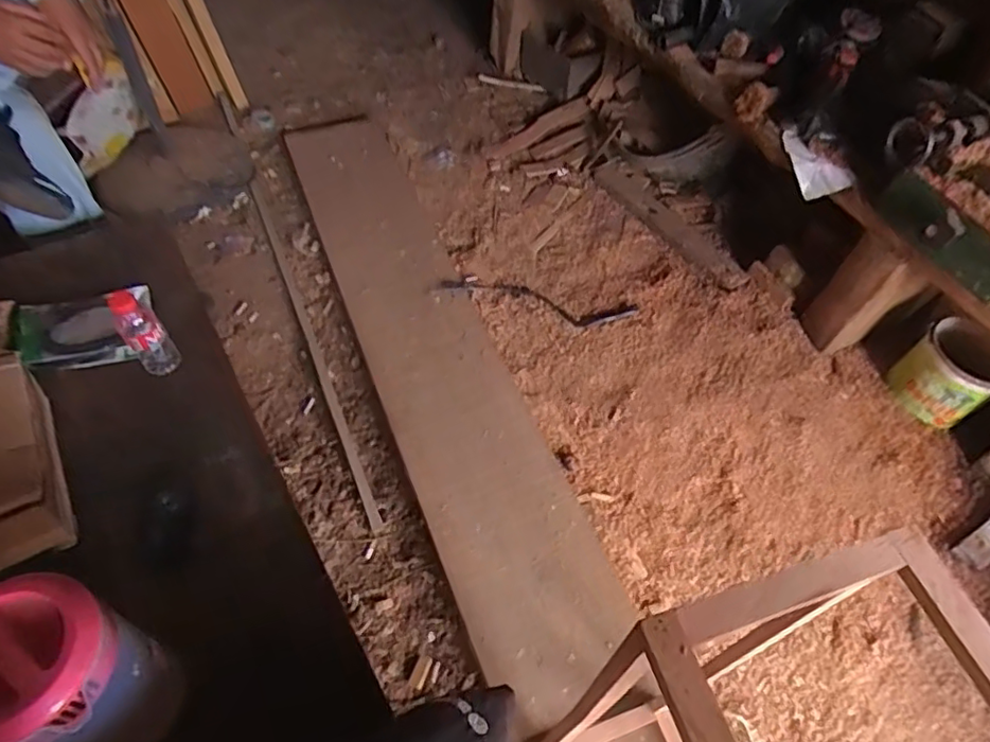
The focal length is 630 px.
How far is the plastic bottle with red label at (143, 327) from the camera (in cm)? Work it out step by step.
Opposite edges: (115, 291), (170, 373)
Physical span ~ 13.8 cm
Span in the image = sqrt((170 - 115)**2 + (373 - 291)**2) = 99 px
Depth = focal length * physical span / span in the image = 630 * 13.8 / 99 = 87.8 cm
